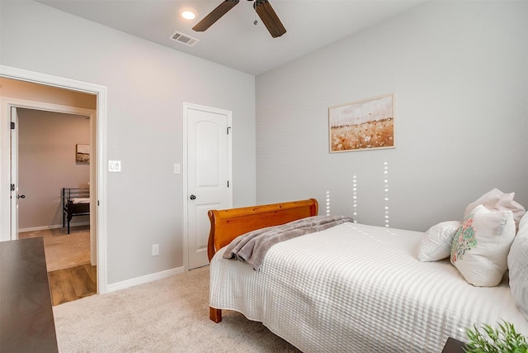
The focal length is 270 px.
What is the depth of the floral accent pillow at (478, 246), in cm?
116.9
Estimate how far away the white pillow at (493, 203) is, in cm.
160.8
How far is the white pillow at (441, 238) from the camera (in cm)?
150.0
